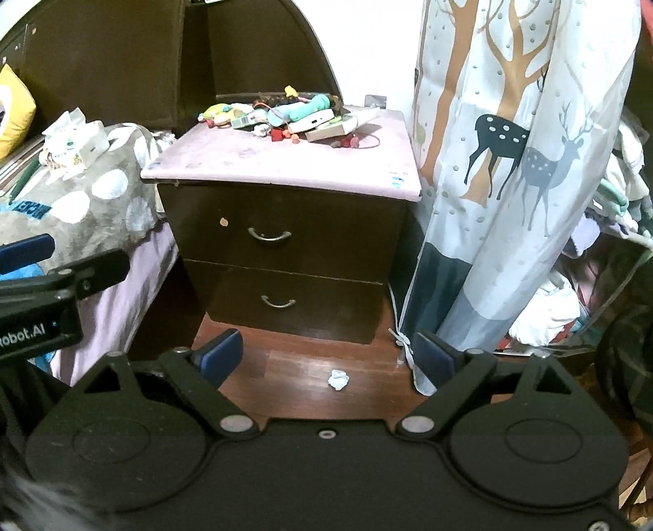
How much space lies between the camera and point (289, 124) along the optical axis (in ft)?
1.67

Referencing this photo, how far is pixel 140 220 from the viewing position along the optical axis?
536 mm

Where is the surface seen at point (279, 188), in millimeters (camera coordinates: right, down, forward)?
(-74, -119, 460)

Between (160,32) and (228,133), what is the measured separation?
0.32 metres

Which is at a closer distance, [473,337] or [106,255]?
[106,255]

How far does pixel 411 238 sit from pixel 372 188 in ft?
0.56

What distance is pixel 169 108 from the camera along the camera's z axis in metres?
0.56

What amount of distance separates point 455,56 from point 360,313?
0.54 metres

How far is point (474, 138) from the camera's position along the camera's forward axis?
0.34m

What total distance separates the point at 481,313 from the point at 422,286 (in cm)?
15.6

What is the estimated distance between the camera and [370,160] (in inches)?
18.86

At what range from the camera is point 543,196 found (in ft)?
0.89

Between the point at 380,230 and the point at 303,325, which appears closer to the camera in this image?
the point at 380,230

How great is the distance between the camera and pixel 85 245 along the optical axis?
401 mm

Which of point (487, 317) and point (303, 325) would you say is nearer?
point (487, 317)

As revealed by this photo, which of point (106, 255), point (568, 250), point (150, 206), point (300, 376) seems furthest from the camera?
point (300, 376)

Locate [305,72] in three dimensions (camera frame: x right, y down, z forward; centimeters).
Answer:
(-5.1, -47.0, 63.8)

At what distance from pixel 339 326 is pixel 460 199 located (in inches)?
17.31

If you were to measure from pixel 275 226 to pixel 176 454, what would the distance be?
0.49 meters

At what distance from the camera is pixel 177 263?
0.67m

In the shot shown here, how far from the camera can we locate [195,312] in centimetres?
77.9

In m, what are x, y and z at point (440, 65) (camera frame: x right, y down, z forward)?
(0.161, -0.283, 0.344)

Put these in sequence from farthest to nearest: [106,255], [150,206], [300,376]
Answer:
[300,376]
[150,206]
[106,255]
